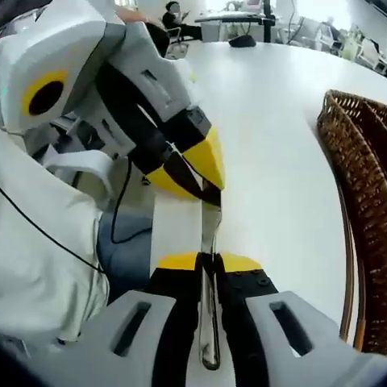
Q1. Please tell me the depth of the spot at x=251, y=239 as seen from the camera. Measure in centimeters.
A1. About 12.7 cm.

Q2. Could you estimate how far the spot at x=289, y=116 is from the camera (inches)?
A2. About 7.3 in.

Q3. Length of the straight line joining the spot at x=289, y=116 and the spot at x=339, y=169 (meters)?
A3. About 0.099 m.

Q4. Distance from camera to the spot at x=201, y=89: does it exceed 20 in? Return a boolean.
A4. False

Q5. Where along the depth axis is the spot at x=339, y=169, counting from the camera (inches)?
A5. About 5.2 in.

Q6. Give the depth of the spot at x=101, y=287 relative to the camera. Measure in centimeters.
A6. About 28.4 cm.

